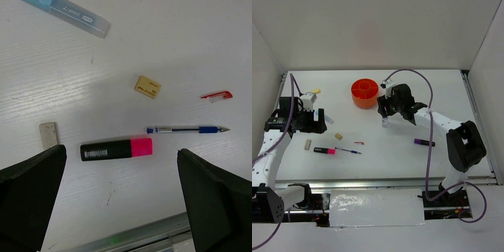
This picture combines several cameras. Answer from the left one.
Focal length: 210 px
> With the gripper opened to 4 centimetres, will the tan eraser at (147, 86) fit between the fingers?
Yes
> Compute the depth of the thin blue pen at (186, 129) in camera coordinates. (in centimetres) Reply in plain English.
32.1 centimetres or so.
